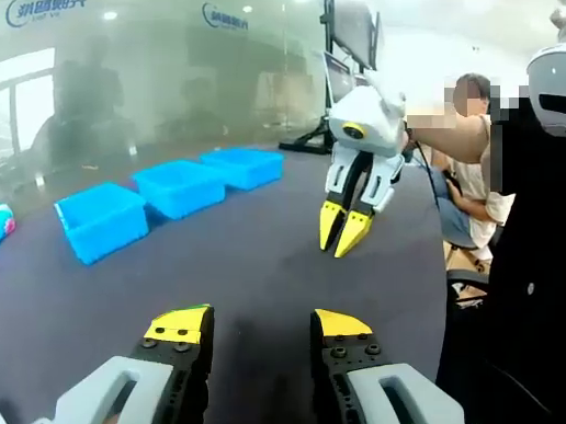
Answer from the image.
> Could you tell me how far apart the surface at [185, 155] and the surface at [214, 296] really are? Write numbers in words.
five hundred ninety-seven millimetres
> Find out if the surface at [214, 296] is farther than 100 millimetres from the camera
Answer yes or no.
yes
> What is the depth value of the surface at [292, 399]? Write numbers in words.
one hundred twelve millimetres
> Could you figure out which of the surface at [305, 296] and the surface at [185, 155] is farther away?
the surface at [185, 155]
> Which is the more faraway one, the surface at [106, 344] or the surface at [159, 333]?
the surface at [106, 344]
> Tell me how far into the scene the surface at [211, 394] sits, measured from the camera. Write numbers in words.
one hundred ten millimetres
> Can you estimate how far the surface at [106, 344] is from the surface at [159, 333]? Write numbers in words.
one hundred twenty-four millimetres
